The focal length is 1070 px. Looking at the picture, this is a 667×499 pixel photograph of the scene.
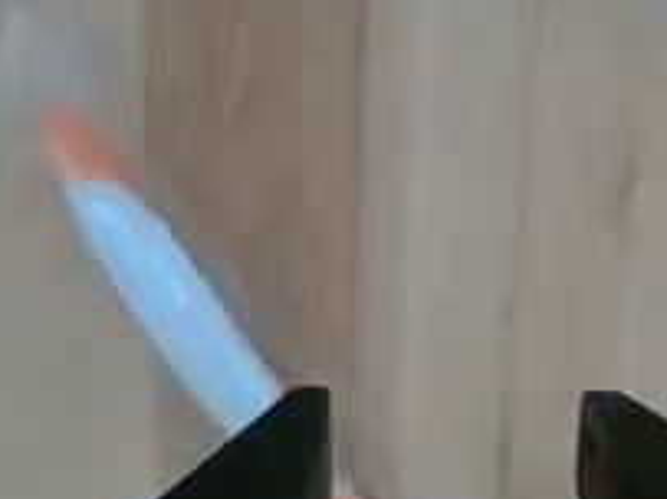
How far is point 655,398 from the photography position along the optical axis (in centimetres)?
21.1

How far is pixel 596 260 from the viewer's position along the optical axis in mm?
197

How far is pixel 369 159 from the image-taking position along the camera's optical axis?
178 millimetres

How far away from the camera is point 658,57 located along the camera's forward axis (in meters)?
0.19

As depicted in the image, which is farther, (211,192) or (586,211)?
(586,211)

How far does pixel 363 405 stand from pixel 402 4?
7.1cm

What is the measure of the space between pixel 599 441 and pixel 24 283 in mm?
105

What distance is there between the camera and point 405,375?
0.19 m

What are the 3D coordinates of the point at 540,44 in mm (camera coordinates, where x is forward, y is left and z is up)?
(180, -35, 35)

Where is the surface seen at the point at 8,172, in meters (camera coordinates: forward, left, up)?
(0.163, 0.049, 0.012)

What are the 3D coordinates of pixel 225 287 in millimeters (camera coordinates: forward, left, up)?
(178, 18, -6)

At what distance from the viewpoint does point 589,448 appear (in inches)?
3.88

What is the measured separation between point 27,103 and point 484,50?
74 millimetres

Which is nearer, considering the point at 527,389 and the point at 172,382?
the point at 172,382

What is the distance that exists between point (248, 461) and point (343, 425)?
108 mm

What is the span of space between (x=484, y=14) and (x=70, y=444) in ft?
0.33

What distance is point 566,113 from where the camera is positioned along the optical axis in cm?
18.6

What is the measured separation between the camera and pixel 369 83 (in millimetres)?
174

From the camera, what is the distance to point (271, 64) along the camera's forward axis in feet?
0.55
